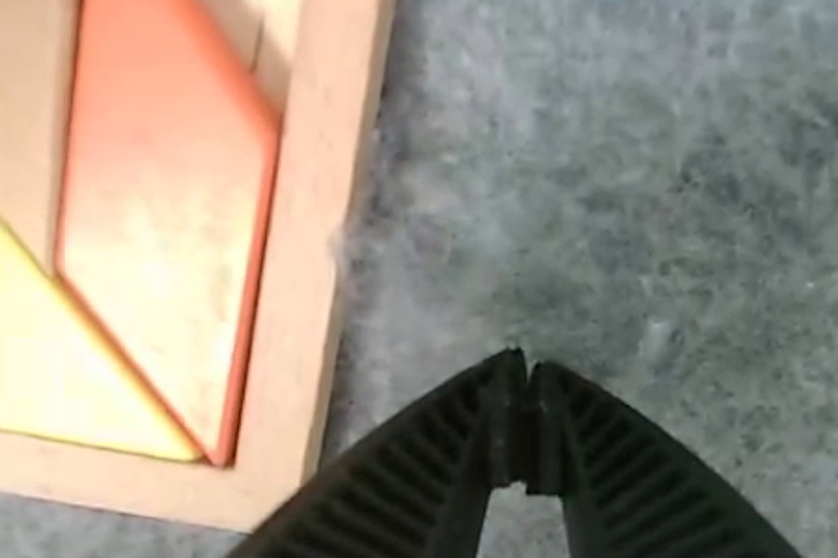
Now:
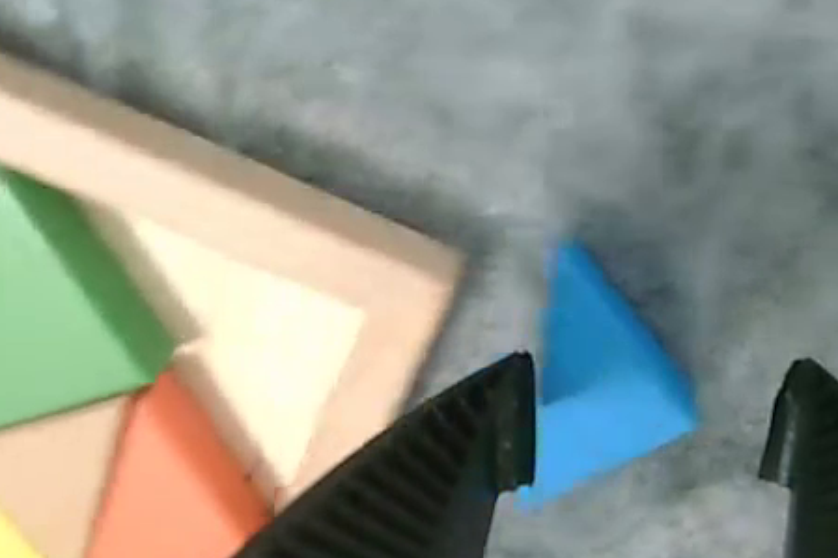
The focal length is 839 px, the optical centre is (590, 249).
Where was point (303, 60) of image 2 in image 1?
out of view
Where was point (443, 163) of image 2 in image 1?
out of view
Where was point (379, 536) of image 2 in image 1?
on the gripper
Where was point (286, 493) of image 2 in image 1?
[300, 56]
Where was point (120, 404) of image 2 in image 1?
out of view
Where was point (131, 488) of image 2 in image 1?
[104, 63]
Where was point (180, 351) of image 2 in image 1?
out of view
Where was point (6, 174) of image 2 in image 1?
out of view
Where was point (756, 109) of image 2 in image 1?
out of view
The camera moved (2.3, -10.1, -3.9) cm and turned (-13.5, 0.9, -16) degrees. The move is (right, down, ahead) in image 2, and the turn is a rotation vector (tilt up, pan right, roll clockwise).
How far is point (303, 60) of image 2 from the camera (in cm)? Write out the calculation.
Same point in image 1: out of view, so can't triangulate
Depth by eye ≈ 10.9 cm
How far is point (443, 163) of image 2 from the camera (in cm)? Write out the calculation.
Same point in image 1: out of view, so can't triangulate
Depth by eye ≈ 11.5 cm
